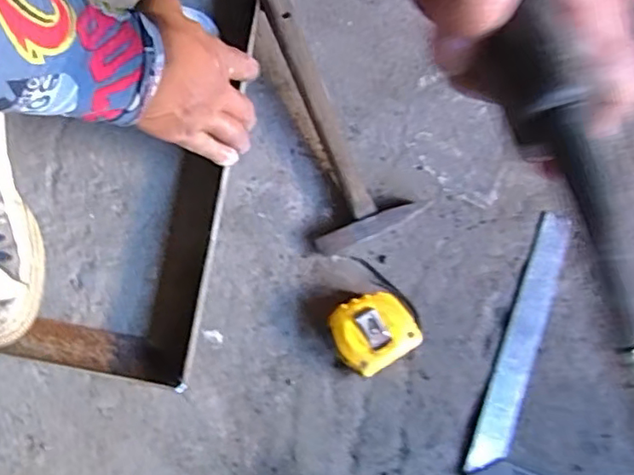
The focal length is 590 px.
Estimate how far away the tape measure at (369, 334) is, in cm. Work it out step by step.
Edges: (337, 354), (408, 310)
Physical span ~ 7.0 cm
Span in the image = sqrt((408 - 337)**2 + (354 - 310)**2) = 84 px
Distance = focal length * physical span / span in the image = 590 * 7.0 / 84 = 49.2 cm
